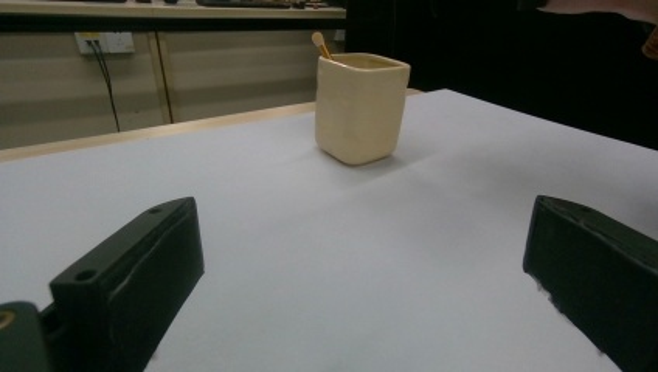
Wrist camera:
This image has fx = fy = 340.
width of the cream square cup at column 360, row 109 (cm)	9.5
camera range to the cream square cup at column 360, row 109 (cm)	34.9
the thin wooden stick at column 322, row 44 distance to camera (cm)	36.8
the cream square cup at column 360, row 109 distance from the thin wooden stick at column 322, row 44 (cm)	8.8
